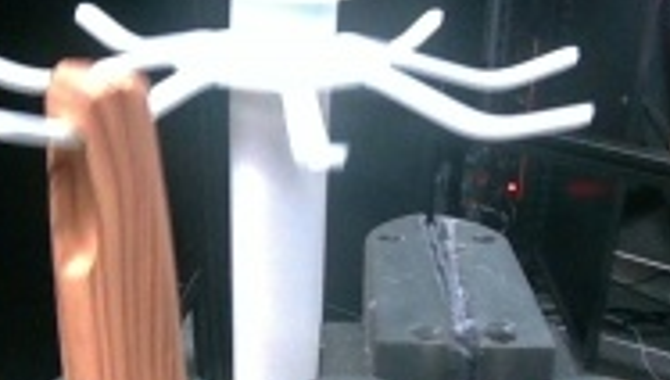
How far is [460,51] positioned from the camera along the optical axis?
2.063 metres

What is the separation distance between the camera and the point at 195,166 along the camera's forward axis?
5.193 feet

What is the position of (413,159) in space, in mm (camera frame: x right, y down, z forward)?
(163, -61, 1601)

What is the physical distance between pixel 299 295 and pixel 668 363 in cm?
190.9

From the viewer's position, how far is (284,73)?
5.03 inches

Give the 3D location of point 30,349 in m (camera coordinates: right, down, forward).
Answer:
(-0.587, 0.310, 1.508)

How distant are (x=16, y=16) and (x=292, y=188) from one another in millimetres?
1314

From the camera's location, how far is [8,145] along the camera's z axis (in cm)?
136.3

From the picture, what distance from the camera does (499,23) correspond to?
78.74 inches

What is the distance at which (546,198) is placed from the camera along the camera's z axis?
2.076 metres

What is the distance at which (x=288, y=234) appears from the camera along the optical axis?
146mm

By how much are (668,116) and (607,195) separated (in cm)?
31.8

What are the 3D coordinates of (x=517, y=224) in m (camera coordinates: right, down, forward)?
(0.498, 0.094, 2.101)

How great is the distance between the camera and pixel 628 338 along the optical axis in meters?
1.938

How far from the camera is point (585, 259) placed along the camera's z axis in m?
1.795
